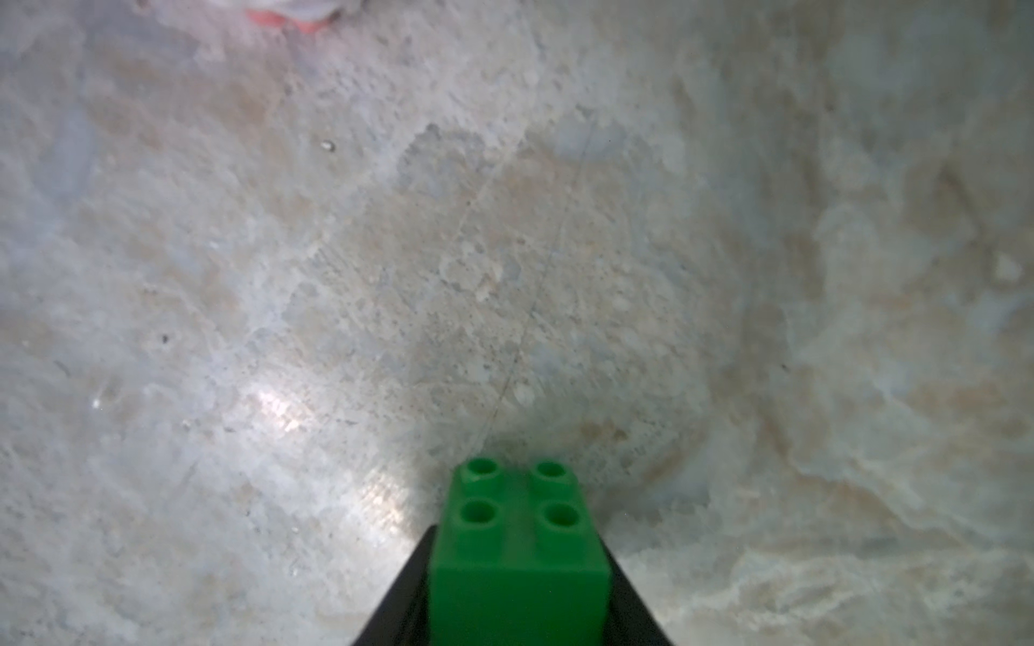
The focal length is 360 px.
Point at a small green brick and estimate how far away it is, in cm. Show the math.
Location: (518, 573)
Opposite edges: (432, 551), (603, 551)
Span in pixels = 603 - 432 = 171 px
True span: about 3.0 cm
Depth = focal length * true span / span in pixels = 360 * 3.0 / 171 = 6.3 cm
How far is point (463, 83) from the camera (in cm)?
7.9
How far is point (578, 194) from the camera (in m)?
0.083
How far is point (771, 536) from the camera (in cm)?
9.9
